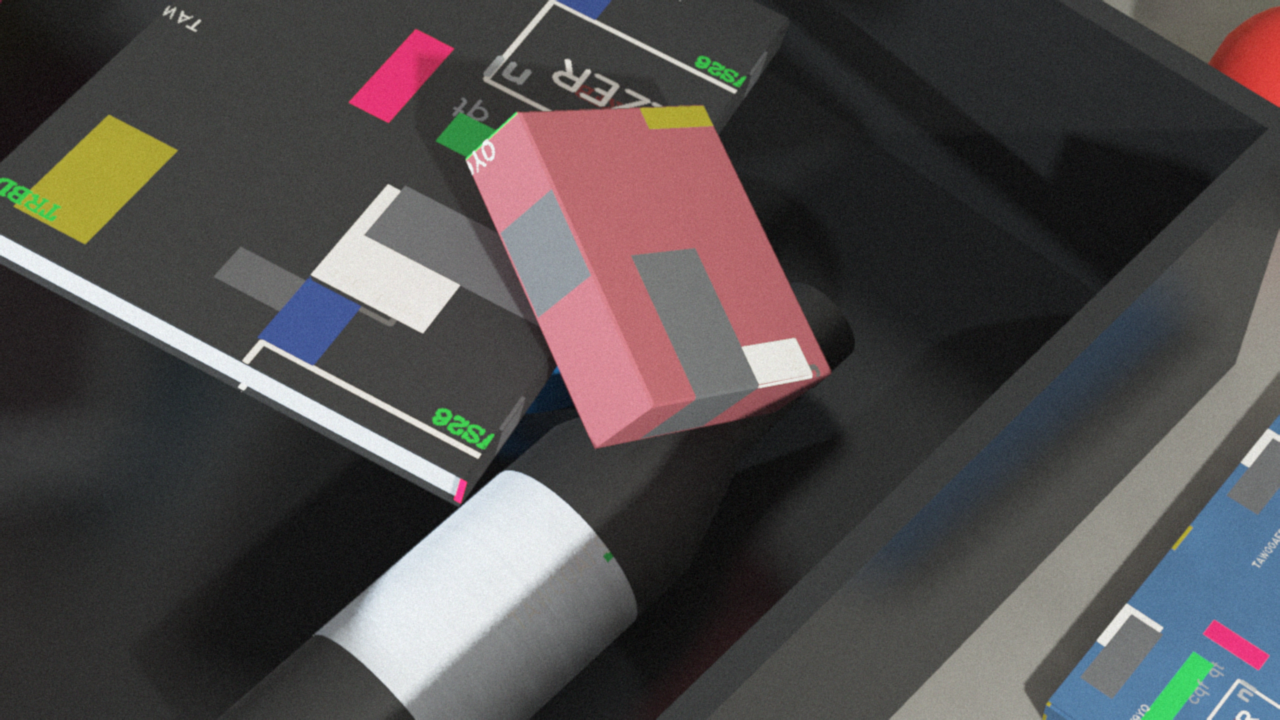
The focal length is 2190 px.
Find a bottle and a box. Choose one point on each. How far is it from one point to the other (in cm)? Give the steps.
Bottle: at (527, 574), depth ≈ 62.6 cm
Box: at (646, 269), depth ≈ 61.3 cm
Gap across the image ≈ 9.3 cm
Depth gap = 62.6 − 61.3 = 1.3 cm
Straight-line distance = √(gap across the image² + depth gap²) = √(9.3² + 1.3²) = 9.4 cm
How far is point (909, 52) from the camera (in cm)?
73.9
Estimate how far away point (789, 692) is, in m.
0.571
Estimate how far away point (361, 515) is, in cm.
70.7
